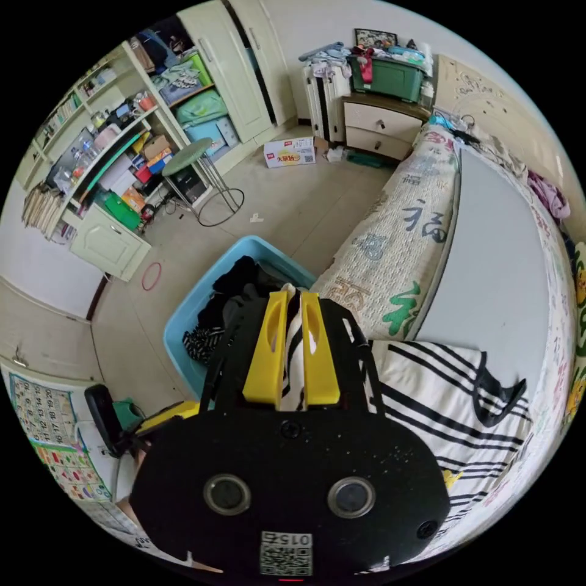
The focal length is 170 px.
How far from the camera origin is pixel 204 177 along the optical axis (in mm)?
1115

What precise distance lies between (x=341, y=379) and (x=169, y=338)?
0.667m

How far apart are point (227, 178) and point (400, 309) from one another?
1590 millimetres

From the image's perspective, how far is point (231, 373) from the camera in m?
0.066

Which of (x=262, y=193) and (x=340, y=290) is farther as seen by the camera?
(x=262, y=193)

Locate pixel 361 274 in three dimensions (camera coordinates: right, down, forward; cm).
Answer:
(10.9, -3.9, 26.7)

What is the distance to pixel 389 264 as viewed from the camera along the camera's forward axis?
25.9 centimetres

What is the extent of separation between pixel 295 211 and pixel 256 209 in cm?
26.3

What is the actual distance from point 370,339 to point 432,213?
1.011 ft

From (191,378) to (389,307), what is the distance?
633 millimetres

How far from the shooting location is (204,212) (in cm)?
110.1

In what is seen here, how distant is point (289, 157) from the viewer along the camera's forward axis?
3.395 ft

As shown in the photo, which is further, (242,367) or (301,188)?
(301,188)

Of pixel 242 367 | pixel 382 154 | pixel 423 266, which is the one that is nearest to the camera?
pixel 242 367

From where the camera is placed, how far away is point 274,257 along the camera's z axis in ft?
1.834

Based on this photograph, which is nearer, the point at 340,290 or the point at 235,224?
the point at 340,290

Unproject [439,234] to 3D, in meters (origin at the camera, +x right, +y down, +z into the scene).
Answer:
(0.284, -0.124, 0.253)

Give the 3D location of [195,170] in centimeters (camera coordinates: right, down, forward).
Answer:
(-78.2, -101.1, 100.9)

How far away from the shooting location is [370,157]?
2.981ft

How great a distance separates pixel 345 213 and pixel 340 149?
65.7 cm

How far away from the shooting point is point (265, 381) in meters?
0.065

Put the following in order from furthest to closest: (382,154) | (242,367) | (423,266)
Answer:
(382,154)
(423,266)
(242,367)

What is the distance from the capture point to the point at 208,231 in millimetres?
1016
